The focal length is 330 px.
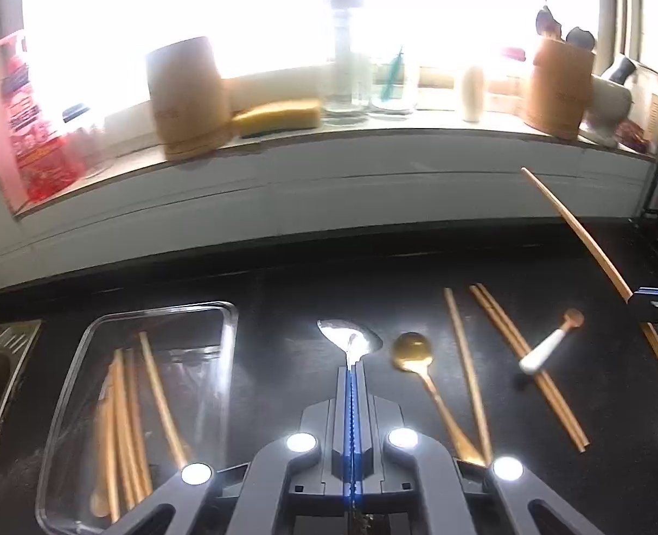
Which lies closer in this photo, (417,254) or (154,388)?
(154,388)

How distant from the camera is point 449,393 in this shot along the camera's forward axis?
0.291 metres

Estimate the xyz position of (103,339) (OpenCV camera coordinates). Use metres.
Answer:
(-0.286, 0.084, 0.344)

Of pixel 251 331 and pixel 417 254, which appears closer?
pixel 251 331

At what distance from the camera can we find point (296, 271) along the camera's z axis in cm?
45.0

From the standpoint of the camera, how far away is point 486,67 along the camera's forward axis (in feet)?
1.139

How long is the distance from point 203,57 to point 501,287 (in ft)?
1.499

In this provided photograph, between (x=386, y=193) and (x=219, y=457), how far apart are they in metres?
0.356

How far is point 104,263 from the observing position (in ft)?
1.475

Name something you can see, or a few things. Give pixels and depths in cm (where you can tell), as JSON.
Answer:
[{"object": "small white-handled spoon", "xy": [550, 344], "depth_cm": 30.3}, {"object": "gold spoon", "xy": [412, 352], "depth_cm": 33.3}, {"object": "black counter", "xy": [588, 483], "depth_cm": 18.7}, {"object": "silver spoon", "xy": [350, 339]}, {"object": "clear plastic tray", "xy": [190, 392]}]

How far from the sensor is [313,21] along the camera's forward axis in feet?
1.159

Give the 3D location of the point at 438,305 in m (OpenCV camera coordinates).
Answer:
(0.130, 0.044, 0.382)

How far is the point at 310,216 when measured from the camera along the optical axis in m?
0.433

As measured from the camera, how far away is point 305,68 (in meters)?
0.376

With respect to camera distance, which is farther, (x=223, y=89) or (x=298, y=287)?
(x=298, y=287)

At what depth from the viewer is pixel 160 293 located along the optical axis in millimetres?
444

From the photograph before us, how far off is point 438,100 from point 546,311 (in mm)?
319

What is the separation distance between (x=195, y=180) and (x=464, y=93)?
35.8cm
